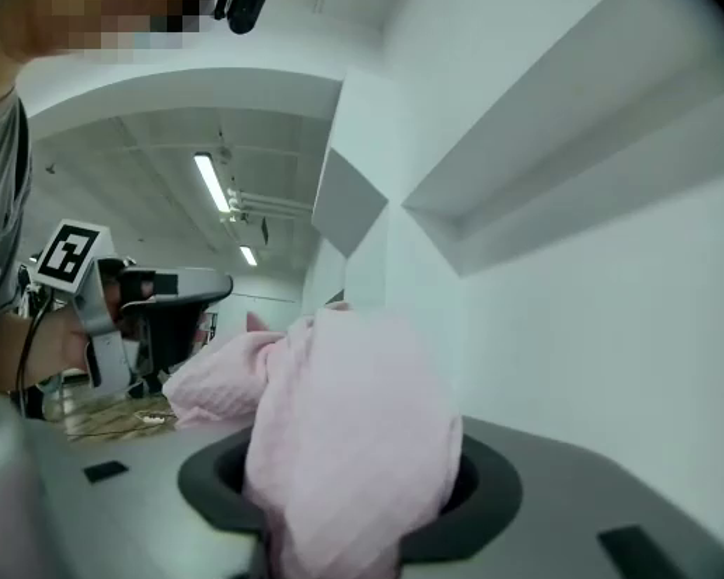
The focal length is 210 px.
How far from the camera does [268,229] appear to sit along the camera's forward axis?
3.70 m

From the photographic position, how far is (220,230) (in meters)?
3.87

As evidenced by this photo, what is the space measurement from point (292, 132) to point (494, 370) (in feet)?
8.24

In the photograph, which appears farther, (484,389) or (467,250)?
(467,250)

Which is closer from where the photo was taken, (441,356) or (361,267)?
(441,356)

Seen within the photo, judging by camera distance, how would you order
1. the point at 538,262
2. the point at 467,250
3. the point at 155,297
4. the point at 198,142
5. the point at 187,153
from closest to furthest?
the point at 155,297
the point at 538,262
the point at 467,250
the point at 198,142
the point at 187,153

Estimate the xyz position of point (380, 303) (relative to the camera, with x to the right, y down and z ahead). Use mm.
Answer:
(42, 31, 463)

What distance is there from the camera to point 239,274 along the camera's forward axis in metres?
4.72

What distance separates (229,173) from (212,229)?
6.472 feet

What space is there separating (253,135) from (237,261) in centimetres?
360.9

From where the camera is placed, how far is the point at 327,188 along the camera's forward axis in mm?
643

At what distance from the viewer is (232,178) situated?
2.51 metres

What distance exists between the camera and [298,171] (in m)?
2.38

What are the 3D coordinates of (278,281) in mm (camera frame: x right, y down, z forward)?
(-2066, -228, 5013)

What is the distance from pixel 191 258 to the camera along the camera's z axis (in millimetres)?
4102

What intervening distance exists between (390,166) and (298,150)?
7.012ft

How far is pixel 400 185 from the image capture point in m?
0.50

